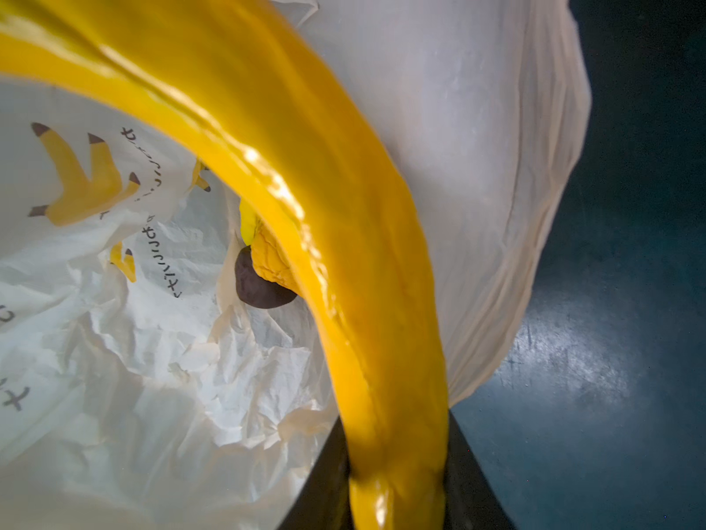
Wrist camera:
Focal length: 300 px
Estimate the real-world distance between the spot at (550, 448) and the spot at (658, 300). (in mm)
roughly 110 millimeters
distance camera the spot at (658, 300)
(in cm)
The depth is 13.0 centimeters.
